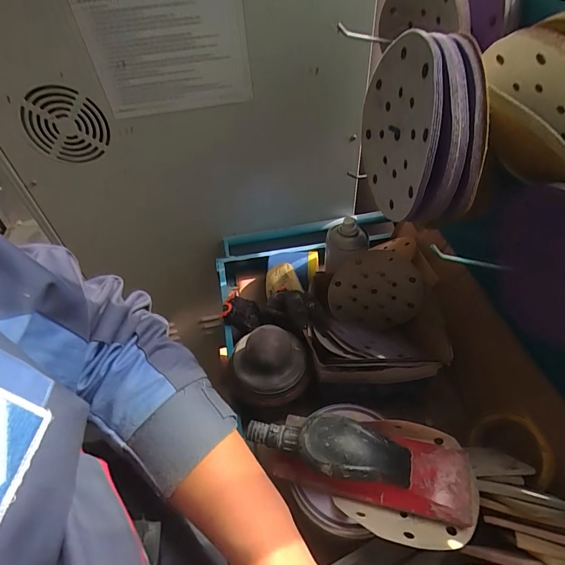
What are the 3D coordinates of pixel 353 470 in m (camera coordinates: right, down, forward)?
(0.067, 0.177, 0.353)

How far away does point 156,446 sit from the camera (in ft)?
0.883

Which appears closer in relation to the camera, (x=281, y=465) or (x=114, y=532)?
(x=114, y=532)

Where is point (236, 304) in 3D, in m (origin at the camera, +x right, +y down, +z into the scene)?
(-0.075, 0.036, 0.611)

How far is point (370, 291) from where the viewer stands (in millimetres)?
570

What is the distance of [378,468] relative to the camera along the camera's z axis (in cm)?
36.3

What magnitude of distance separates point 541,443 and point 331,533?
0.855ft

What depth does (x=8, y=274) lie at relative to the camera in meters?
0.209

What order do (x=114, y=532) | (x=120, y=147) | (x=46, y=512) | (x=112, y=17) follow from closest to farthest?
(x=46, y=512), (x=114, y=532), (x=112, y=17), (x=120, y=147)

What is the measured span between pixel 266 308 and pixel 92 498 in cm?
37.7

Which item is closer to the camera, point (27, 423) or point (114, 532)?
point (27, 423)

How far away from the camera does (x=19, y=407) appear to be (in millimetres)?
170

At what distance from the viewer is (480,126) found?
9.84 inches

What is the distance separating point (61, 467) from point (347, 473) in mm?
257

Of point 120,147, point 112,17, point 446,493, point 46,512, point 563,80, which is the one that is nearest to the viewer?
point 46,512

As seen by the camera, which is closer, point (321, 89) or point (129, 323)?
point (129, 323)

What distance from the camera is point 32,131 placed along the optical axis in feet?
1.892

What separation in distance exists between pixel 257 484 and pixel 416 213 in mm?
236

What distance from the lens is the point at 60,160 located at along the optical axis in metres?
0.613

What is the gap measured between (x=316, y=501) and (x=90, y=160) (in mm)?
597

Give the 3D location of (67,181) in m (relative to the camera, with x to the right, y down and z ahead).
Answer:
(-0.364, -0.170, 0.636)

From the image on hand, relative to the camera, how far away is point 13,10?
0.506 m

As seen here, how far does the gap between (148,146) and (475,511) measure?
2.270 feet
